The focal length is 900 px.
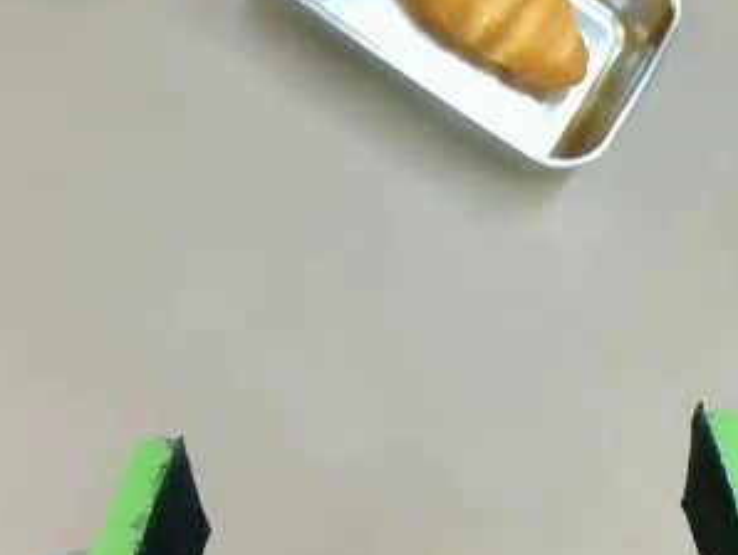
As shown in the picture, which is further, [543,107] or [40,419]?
[543,107]

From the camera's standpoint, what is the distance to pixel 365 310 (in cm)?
44.0

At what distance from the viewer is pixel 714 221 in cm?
46.6

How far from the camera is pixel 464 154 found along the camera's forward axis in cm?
45.4

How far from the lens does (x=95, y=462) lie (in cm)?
41.8

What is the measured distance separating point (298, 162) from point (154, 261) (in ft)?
0.283

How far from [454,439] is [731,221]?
0.194 m

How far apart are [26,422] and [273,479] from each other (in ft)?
0.406

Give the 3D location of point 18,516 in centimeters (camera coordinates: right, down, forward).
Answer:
(-17.1, 11.9, 41.1)

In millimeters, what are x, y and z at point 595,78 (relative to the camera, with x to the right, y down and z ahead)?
(121, -106, 464)

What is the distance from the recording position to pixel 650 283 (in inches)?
18.04

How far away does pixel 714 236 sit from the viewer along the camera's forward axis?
465 millimetres

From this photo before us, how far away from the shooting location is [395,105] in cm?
45.2

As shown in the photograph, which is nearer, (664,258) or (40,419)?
(40,419)

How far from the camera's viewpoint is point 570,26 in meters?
0.438

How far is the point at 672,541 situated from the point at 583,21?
0.284 m

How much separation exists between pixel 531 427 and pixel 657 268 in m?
0.108

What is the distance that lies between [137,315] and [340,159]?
0.126 meters

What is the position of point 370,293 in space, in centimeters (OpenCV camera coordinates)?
(0.0, 0.8, 44.1)

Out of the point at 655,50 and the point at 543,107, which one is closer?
the point at 655,50

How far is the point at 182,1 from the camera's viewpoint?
1.461 ft
